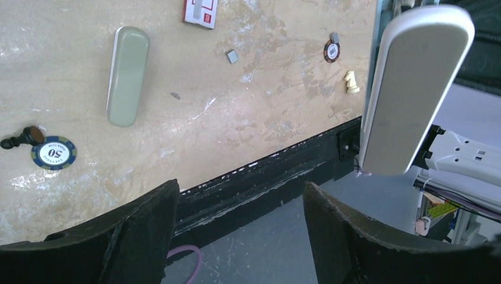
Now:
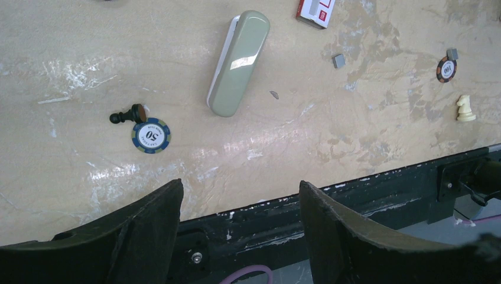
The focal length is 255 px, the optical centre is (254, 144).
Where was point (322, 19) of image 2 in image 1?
[208, 21]
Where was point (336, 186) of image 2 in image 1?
[249, 165]
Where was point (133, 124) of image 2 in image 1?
[29, 146]
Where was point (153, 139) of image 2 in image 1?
[58, 156]
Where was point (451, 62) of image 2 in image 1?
[334, 44]
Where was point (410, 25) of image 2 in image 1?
[294, 16]
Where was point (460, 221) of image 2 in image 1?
[360, 173]
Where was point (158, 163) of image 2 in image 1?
[69, 177]
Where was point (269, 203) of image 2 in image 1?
[189, 191]
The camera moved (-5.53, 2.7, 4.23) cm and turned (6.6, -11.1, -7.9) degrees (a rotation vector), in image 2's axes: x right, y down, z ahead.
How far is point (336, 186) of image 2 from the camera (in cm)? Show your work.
Match in image 1: (249, 165)
Lens distortion: small
With the camera's turn undone = (249, 165) rotated by (-6.6, 11.1, 7.9) degrees = (294, 198)
Parallax in x = 294 - 336 = -42 px
Pixels from centre = 294 - 254 = 40 px
Depth = (focal length × move right - pixels from centre × move ahead) / parallax = (255 × (-5.53) - 40 × 4.23) / (-42) = (-1410.15 - 169.2) / (-42) = -1579.35 / (-42) = 37.6 cm
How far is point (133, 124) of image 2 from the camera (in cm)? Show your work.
Match in image 1: (29, 146)
Lens distortion: small
With the camera's turn undone = (29, 146) rotated by (-6.6, 11.1, 7.9) degrees = (104, 149)
Parallax in x = 104 - 133 = -29 px
Pixels from centre = 104 - 254 = -150 px
Depth = (focal length × move right - pixels from centre × move ahead) / parallax = (255 × (-5.53) - (-150) × 4.23) / (-29) = (-1410.15 - (-634.5)) / (-29) = -775.65 / (-29) = 26.7 cm
